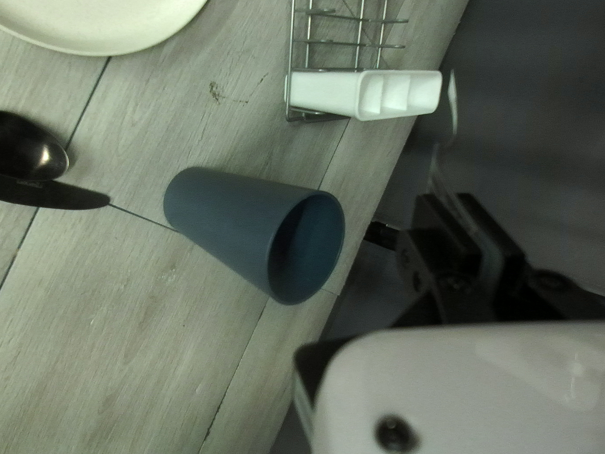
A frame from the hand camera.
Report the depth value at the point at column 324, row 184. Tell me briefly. The camera is 57.9 cm from the point at column 324, row 184.
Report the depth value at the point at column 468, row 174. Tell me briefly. The camera is 71.5 cm from the point at column 468, row 174.
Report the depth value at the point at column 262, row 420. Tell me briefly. The camera is 63.5 cm from the point at column 262, row 420.
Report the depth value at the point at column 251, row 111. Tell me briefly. The camera is 44.8 cm from the point at column 251, row 111.
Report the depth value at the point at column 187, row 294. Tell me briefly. The camera is 45.6 cm from the point at column 187, row 294.
